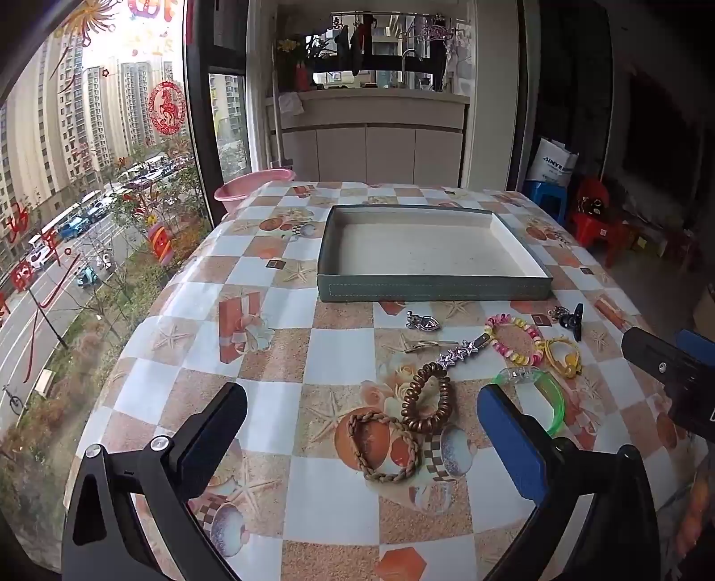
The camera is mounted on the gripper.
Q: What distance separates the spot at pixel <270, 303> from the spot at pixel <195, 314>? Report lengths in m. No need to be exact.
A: Close to 0.10 meters.
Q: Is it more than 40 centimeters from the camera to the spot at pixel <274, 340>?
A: no
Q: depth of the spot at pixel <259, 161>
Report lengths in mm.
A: It's 1426 millimeters away.
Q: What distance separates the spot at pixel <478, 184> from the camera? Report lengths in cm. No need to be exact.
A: 141 centimeters or so.
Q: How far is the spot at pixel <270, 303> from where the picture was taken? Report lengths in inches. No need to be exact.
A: Somewhere near 13 inches.
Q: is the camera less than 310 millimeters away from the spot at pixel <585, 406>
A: yes
